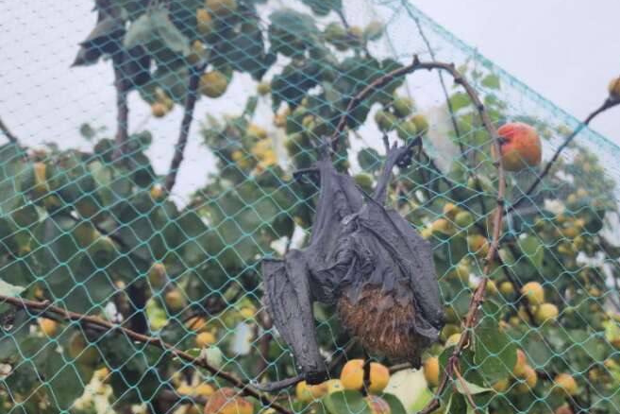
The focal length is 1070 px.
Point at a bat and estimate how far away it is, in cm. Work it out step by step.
Location: (357, 273)
Opposite edges: (321, 380), (387, 141)
Size in pixels = sqrt((387 - 321)^2 + (380 - 141)^2) = 248 px
Real size: about 20.6 cm
Distance from the camera = focal length * real size / size in pixels = 1070 * 20.6 / 248 = 88.9 cm
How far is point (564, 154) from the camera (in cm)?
118.5
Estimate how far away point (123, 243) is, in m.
1.17
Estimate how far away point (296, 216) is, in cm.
121.6
